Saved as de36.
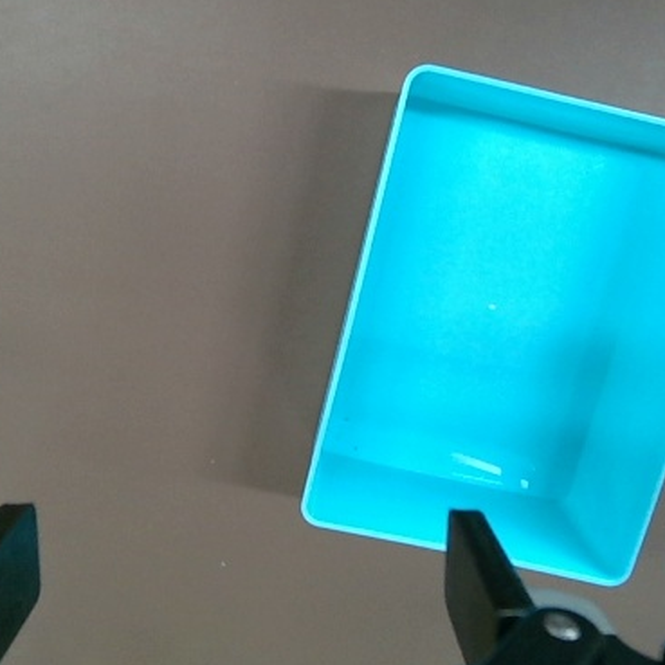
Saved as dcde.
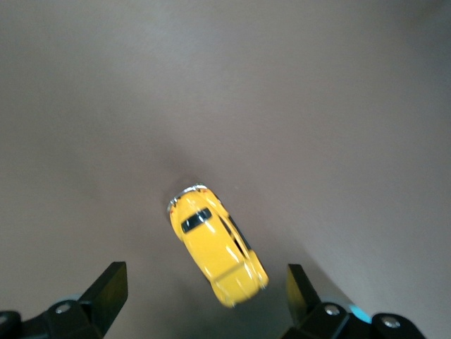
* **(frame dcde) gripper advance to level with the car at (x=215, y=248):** 5.3 cm
